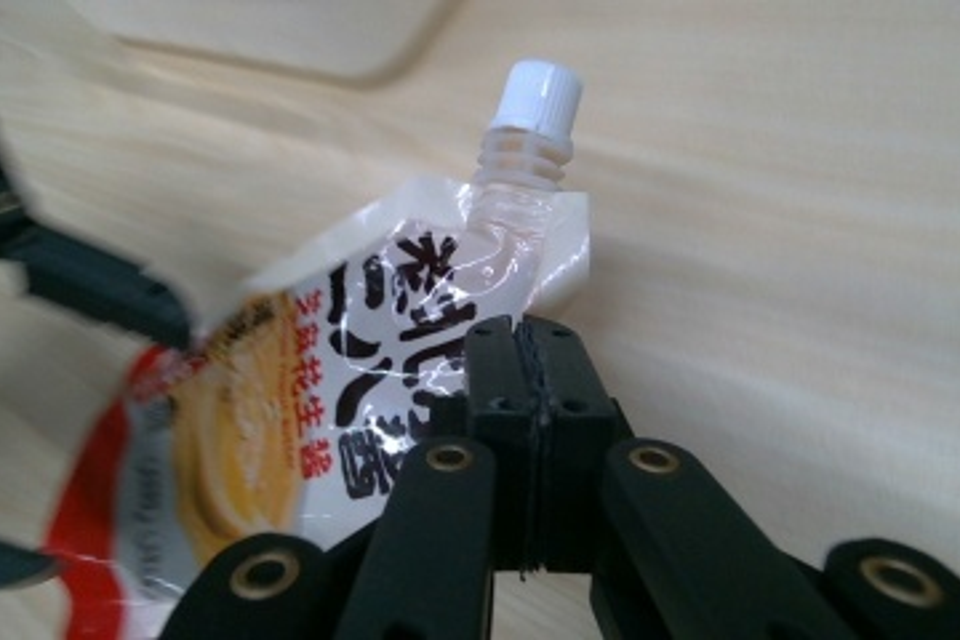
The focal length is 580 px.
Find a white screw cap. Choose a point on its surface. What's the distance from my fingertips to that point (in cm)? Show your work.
Where the fingertips would meet: at (503, 353), depth ≈ 11.2 cm
White screw cap: at (540, 102), depth ≈ 10.0 cm
Forward = object depth - fingertip depth = 10.0 - 11.2 = -1.2 cm
Right of the fingertips ≈ 0.5 cm
Down from the fingertips ≈ -4.4 cm
Total distance = sqrt(forward^2 + right^2 + down^2) = sqrt((-1.2)^2 + 0.5^2 + (-4.4)^2) = 4.6 cm
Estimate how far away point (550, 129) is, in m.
0.100
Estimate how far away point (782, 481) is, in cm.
12.2
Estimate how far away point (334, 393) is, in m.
0.108
